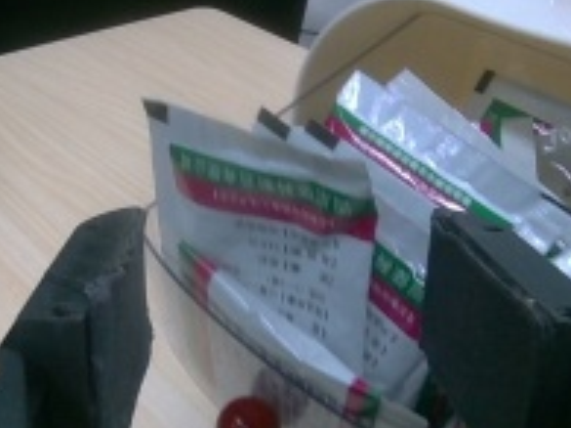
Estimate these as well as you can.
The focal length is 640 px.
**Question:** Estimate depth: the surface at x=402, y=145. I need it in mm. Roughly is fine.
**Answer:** 175 mm

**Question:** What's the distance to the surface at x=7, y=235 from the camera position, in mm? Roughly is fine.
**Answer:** 380 mm

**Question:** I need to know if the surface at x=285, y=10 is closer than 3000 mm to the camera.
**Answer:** yes

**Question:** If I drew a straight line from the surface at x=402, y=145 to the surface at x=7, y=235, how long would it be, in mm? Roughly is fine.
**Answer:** 290 mm

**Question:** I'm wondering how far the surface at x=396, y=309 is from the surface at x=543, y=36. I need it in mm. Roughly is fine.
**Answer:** 81 mm

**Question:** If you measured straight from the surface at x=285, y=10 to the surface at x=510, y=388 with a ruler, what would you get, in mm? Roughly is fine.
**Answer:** 1535 mm

